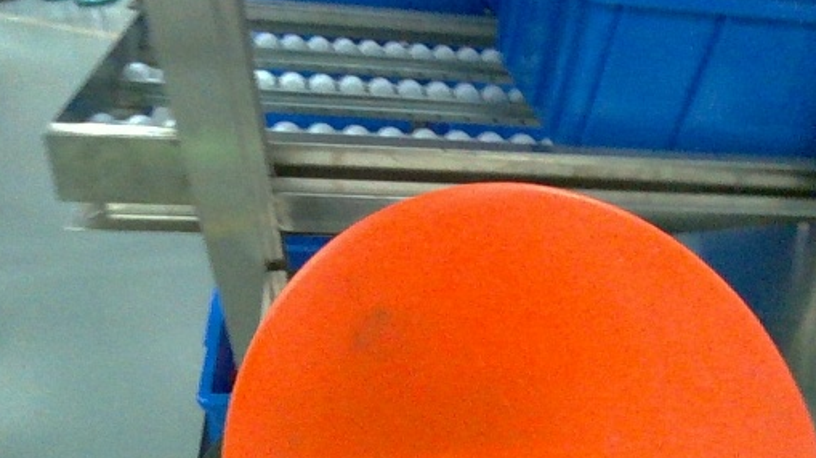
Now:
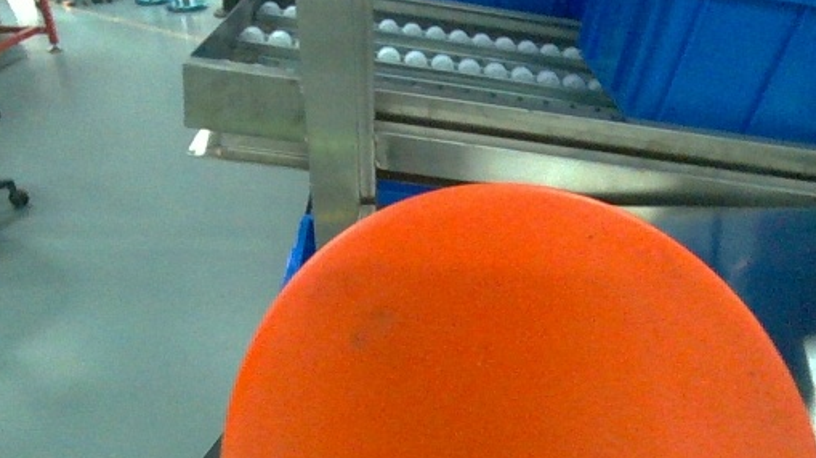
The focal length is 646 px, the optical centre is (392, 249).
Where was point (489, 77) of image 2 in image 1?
[403, 97]
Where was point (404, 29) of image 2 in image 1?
[310, 44]
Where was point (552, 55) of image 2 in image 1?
[470, 60]
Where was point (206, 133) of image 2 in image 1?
[84, 206]
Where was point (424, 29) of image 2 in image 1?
[331, 42]
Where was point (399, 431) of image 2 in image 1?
moved
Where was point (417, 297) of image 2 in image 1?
moved
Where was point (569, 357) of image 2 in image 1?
moved
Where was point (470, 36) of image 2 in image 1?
[381, 44]
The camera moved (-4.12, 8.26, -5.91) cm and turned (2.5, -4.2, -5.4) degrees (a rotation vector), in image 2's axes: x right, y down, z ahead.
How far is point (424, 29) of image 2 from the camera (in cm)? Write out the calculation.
Match in image 1: (331, 42)
Lens distortion: small
Without the rotation = (331, 42) rotated by (-2.5, 4.2, 5.4) degrees = (397, 71)
Disparity in y = 71 − 29 = 42 px
Pixels from centre = 71 − 249 = -178 px
Depth = (focal length × move down − pixels from centre × move ahead) / disparity = (646 × 8.26 − (-178) × (-5.91)) / 42 = (5335.96 − 1051.98) / 42 = 4283.98 / 42 = 102.0 cm
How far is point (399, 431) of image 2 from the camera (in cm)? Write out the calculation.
Match in image 1: it moved, so can't triangulate
Depth by eye ≈ 6.6 cm
